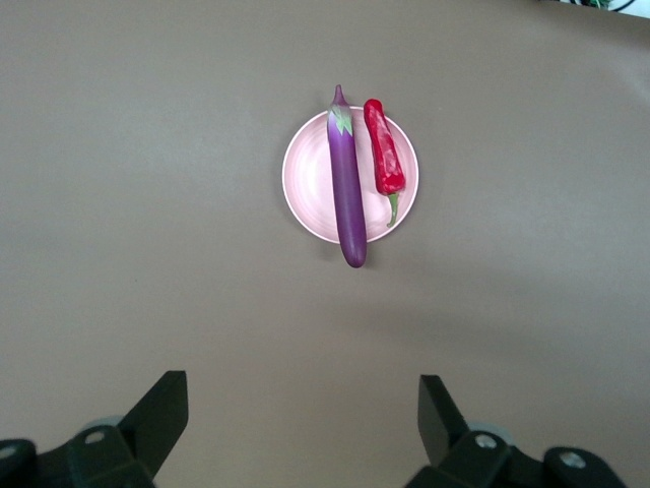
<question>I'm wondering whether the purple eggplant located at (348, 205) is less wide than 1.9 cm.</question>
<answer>No.</answer>
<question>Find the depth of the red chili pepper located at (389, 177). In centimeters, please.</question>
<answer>55.5 cm.</answer>
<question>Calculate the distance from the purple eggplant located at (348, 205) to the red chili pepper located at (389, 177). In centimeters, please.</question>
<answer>7.2 cm.</answer>
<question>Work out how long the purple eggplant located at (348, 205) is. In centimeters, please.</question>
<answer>24.0 cm.</answer>
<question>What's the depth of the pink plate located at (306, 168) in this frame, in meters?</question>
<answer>0.591 m.</answer>
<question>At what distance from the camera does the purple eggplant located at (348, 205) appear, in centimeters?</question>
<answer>54.3 cm.</answer>
